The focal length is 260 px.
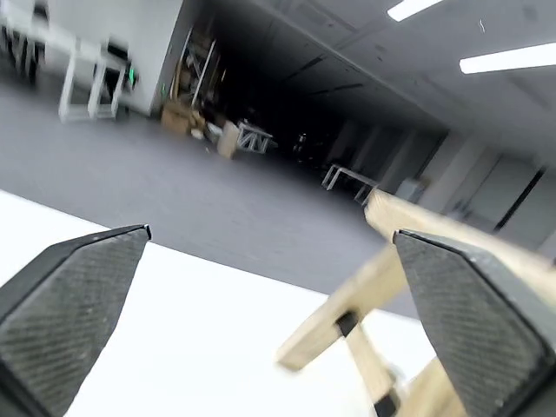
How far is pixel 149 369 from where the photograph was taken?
26.7 centimetres

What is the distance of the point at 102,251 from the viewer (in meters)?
0.072

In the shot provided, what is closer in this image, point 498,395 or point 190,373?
point 498,395

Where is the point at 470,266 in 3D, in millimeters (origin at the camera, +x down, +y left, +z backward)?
(10, -45, -61)

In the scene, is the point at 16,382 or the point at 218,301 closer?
the point at 16,382

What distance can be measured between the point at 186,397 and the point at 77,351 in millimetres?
240

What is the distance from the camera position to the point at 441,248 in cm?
7.2

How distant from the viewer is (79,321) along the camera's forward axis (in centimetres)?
6.5

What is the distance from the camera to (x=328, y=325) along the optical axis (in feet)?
0.952

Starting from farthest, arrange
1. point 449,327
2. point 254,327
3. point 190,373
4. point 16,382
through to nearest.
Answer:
point 254,327 → point 190,373 → point 449,327 → point 16,382

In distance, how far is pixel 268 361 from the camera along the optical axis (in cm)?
33.3

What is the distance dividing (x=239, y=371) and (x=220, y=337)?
0.052 meters

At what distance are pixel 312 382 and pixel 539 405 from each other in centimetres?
33.1

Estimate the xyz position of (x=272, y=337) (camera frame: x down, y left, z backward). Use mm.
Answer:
(164, 9, -375)

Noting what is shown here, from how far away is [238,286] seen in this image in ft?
1.478

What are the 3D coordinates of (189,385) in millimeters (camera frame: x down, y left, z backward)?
(166, 90, -268)

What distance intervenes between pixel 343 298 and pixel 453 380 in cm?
20.7

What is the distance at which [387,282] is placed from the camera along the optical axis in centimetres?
23.9

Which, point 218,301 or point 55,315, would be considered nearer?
point 55,315

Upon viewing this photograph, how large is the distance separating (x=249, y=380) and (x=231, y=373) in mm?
22

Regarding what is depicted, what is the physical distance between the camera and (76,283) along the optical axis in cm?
6.3

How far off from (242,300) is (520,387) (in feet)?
1.313

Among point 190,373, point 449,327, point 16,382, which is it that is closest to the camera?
point 16,382
